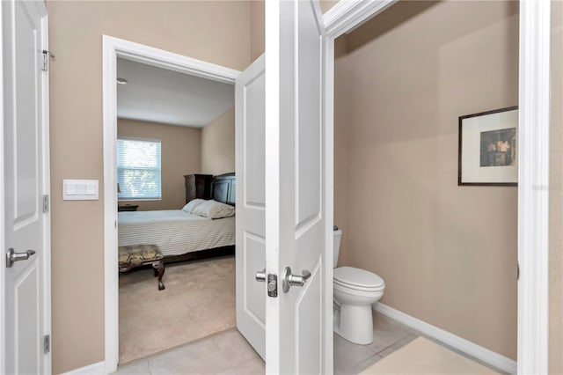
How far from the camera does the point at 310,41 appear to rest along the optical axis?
1007mm

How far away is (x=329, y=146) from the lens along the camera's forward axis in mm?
1394

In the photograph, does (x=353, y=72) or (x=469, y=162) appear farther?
(x=353, y=72)

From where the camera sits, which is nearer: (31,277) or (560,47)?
(560,47)

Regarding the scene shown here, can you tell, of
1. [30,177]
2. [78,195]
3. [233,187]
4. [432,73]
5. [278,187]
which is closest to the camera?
[278,187]

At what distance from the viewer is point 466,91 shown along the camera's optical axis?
1.77 metres

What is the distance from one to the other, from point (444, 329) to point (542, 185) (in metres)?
1.60

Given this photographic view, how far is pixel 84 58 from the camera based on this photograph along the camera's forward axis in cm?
151

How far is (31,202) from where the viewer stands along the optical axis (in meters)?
1.17

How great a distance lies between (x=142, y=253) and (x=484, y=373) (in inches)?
122

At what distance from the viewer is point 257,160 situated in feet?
5.51

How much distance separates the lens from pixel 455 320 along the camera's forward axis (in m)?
1.83

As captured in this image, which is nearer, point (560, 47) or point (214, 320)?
point (560, 47)

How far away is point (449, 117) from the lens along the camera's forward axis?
73.1 inches

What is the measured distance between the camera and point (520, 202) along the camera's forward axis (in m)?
0.79

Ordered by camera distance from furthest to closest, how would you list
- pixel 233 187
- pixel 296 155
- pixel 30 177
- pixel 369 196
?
1. pixel 233 187
2. pixel 369 196
3. pixel 30 177
4. pixel 296 155

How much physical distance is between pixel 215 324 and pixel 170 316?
460 millimetres

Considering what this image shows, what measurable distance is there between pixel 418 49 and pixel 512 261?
63.2 inches

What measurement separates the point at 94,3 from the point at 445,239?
8.95 ft

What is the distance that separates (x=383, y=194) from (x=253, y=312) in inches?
55.9

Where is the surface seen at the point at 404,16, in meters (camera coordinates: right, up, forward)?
(0.99, 1.39, 2.12)

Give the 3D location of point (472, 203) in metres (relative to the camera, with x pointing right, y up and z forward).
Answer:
(1.28, -0.11, 1.75)

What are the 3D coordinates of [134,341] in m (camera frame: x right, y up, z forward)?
(-1.07, -1.12, 1.90)
